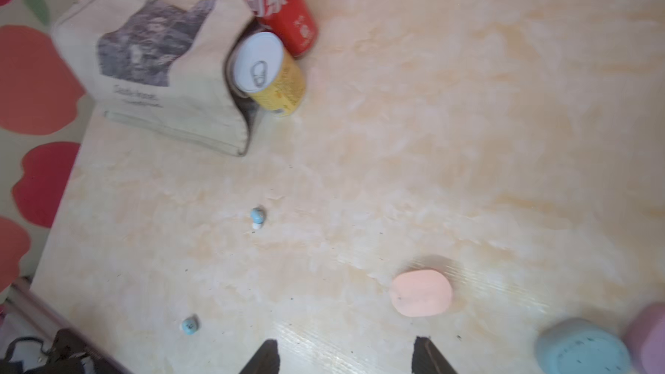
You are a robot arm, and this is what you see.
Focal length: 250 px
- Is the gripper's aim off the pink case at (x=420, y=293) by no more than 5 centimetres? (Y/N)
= N.
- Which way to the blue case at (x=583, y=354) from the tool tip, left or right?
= right
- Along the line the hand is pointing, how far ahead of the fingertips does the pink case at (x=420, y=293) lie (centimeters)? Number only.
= 13.8
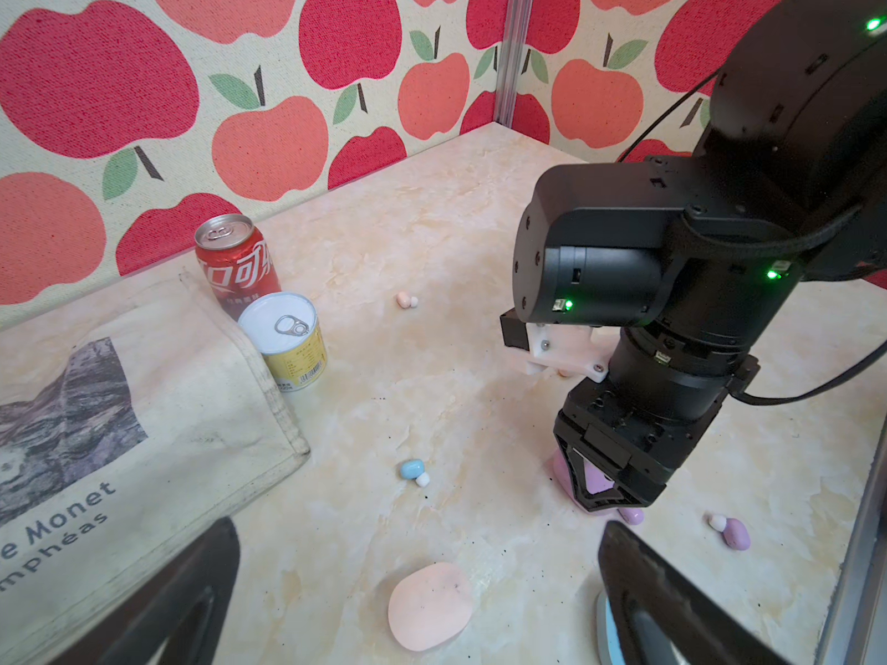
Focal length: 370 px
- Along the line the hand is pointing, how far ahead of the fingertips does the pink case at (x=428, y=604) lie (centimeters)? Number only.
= 8.0
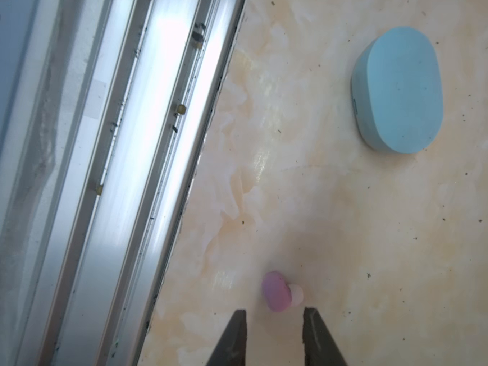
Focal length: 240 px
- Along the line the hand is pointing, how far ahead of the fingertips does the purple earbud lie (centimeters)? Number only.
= 3.6
